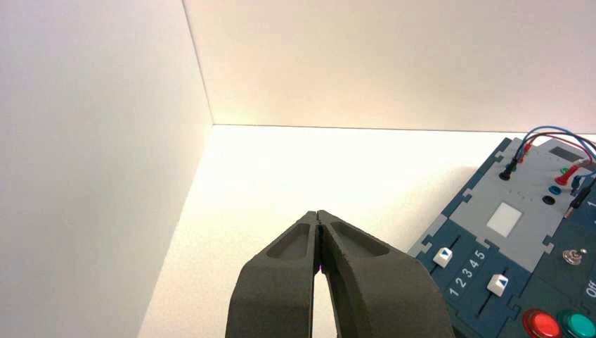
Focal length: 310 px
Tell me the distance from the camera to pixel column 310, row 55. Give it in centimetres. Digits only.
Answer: 50.4
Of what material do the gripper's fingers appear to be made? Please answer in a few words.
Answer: Black plastic or rubber
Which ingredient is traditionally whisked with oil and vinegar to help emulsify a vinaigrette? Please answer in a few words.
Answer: Dijon mustard
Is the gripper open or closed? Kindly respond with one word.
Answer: Closed
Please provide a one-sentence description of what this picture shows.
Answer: The picture shows a dark gripper above a pale surface, with a grey and dark blue panel bearing sliders, buttons and cables at the right.
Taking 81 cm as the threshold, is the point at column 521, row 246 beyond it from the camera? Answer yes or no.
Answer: No
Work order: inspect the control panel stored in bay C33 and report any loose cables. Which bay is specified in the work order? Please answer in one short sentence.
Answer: The specified bay is C33.
